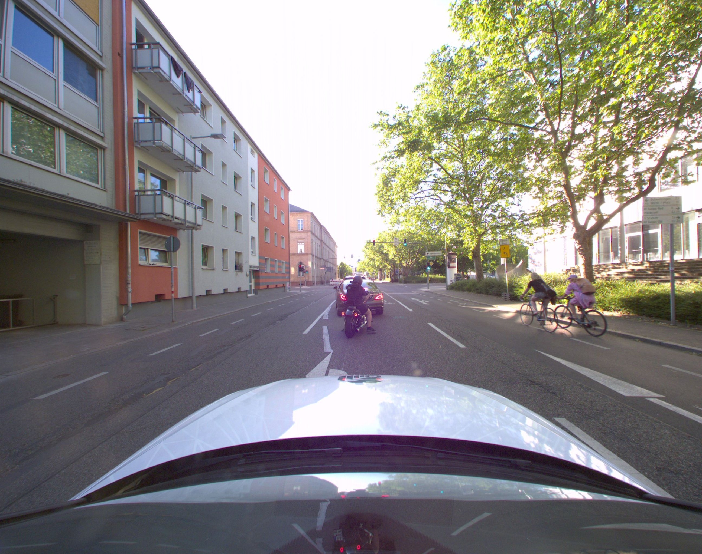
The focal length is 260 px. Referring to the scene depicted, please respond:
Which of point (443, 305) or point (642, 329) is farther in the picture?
point (443, 305)

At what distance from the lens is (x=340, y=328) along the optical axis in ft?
21.5

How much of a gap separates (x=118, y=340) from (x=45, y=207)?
4191 mm

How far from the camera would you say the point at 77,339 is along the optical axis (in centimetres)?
702

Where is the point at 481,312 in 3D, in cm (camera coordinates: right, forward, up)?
(532, 1109, -153)

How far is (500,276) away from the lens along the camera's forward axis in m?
17.5

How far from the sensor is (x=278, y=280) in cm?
2745

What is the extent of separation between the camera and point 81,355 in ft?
19.3

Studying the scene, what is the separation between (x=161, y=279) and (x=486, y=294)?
19.0 metres

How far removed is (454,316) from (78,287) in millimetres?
13413

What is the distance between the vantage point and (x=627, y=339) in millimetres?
6396

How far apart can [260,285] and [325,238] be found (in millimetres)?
45562

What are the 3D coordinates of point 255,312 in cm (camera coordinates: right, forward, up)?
(-478, 1252, -174)

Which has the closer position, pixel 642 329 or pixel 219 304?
pixel 642 329

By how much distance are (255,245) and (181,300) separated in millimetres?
9696

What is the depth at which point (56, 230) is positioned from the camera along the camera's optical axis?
8062 millimetres

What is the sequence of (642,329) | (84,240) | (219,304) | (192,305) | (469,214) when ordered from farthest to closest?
(469,214)
(219,304)
(192,305)
(84,240)
(642,329)

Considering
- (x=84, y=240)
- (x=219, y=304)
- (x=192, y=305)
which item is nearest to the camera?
(x=84, y=240)

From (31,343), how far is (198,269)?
7.56m

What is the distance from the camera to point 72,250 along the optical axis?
9.08m

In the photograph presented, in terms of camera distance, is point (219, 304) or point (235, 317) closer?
point (235, 317)

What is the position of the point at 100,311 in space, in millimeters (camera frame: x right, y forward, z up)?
(-8649, 8878, -1216)

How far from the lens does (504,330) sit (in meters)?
7.33
